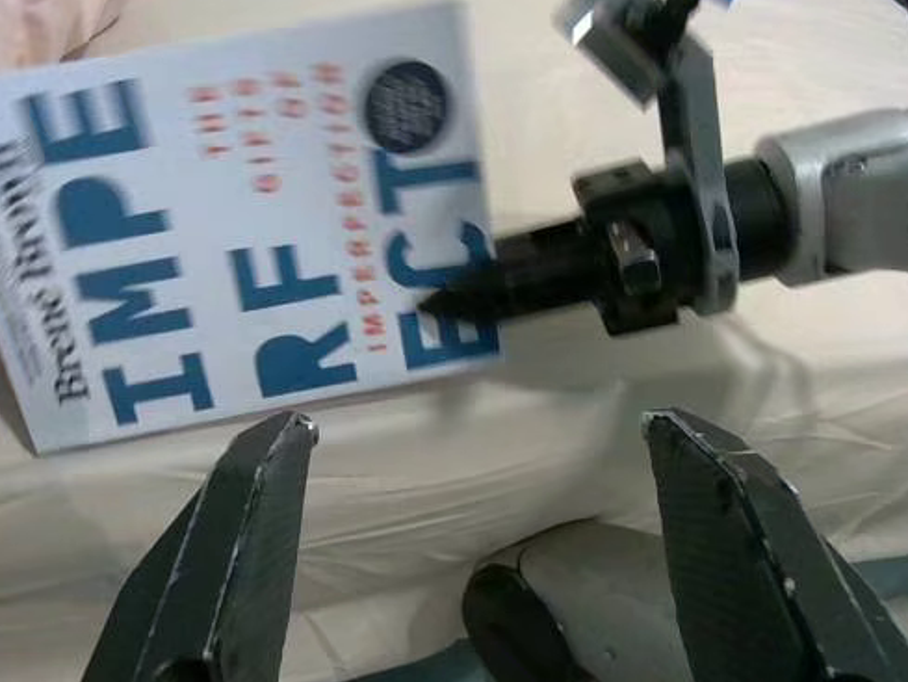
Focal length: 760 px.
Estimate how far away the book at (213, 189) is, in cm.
28.0
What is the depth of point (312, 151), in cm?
28.1
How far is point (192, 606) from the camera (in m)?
0.071
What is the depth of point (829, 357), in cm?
34.7
